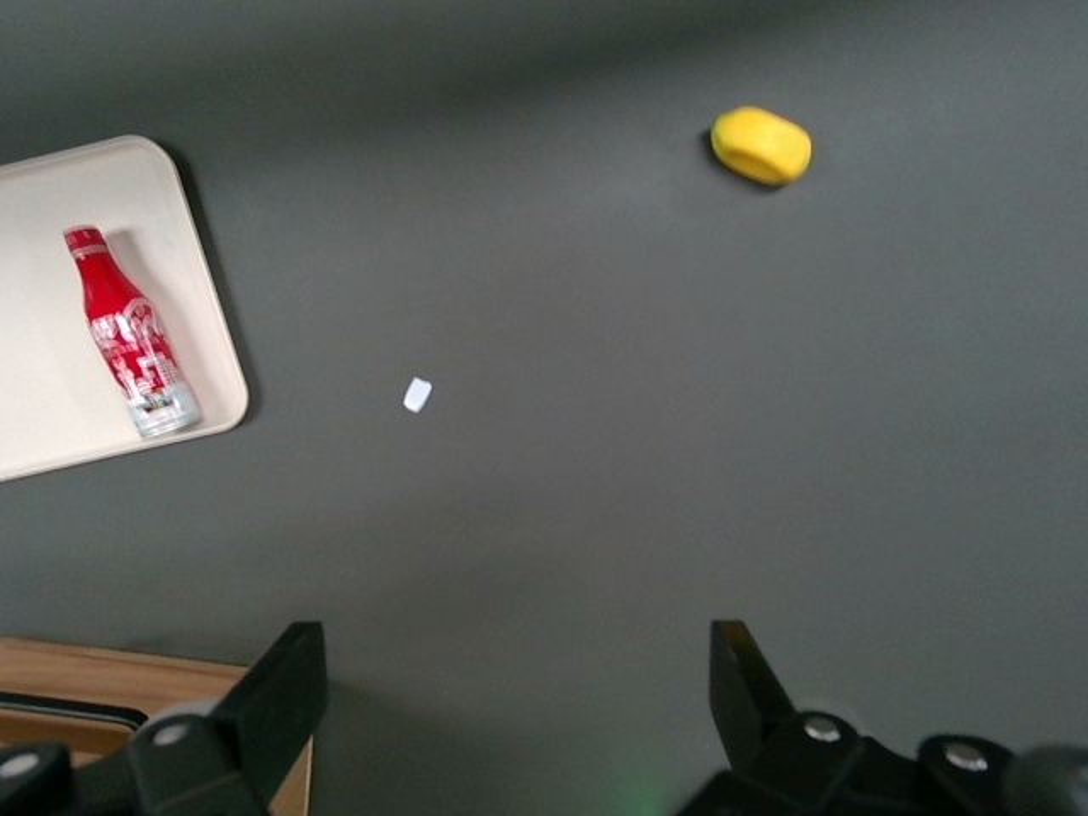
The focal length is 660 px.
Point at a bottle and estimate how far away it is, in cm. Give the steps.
Location: (126, 330)
Edge pixels: (79, 226), (171, 429)
Apparent size = √((171 − 79)² + (429 − 226)²) = 223 px
Physical size ≈ 19.0 cm
Distance = focal length × physical size / apparent size = 660 × 19.0 / 223 = 56.2 cm
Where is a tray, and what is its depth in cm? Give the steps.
Location: (119, 186)
Edge pixels: (62, 153), (127, 450)
Apparent size = √((127 − 62)² + (450 − 153)²) = 304 px
Physical size ≈ 27.6 cm
Distance = focal length × physical size / apparent size = 660 × 27.6 / 304 = 59.9 cm
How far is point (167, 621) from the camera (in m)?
0.668
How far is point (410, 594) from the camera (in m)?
0.661
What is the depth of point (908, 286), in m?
0.604
